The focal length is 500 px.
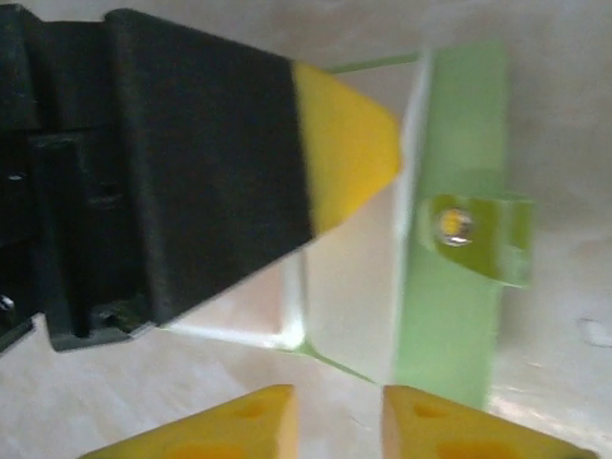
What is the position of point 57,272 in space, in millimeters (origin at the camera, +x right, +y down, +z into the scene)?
(-46, 8, 96)

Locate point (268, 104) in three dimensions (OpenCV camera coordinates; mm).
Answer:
(-7, -24, 96)

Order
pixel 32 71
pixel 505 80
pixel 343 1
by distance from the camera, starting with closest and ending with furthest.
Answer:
pixel 32 71 < pixel 505 80 < pixel 343 1

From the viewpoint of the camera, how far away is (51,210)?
0.095 metres

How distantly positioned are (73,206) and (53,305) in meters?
0.019

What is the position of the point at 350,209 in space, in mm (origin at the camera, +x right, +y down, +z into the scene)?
(10, -4, 106)

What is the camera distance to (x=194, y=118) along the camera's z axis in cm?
9.3

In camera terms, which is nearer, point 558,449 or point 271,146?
point 558,449

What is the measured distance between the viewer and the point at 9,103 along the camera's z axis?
9.5 cm

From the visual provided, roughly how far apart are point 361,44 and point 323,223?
87mm

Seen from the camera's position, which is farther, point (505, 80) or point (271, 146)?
point (505, 80)

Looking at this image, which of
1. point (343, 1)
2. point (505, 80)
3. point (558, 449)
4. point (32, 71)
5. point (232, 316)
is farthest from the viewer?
point (232, 316)

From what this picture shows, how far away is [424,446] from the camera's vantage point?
67 millimetres

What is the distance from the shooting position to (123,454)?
0.220 feet

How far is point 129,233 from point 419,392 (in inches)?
2.46

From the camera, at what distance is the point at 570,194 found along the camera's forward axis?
5.30 inches

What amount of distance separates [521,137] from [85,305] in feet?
0.395

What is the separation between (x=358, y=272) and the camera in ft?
0.567

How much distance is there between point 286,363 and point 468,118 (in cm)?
11.6

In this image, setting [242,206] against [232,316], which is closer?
[242,206]

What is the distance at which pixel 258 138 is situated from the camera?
0.096 meters

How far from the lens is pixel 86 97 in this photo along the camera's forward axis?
0.312 feet

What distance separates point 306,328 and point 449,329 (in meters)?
0.058
